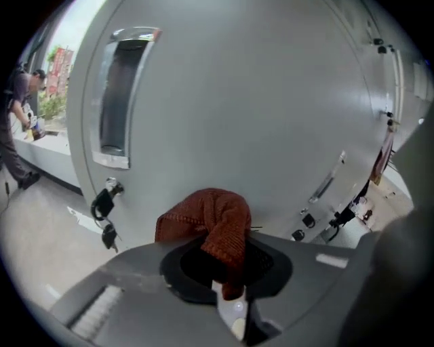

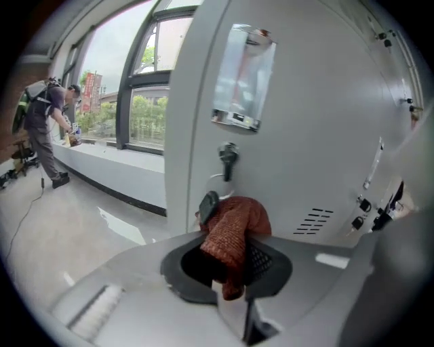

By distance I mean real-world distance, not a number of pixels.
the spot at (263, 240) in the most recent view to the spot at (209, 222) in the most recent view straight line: 51 mm.
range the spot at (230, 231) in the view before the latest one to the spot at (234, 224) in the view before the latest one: 7 mm.
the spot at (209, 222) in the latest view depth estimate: 93 mm.
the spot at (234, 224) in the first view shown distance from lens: 80 mm.
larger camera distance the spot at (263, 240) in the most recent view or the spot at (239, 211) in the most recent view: The spot at (239, 211) in the most recent view.
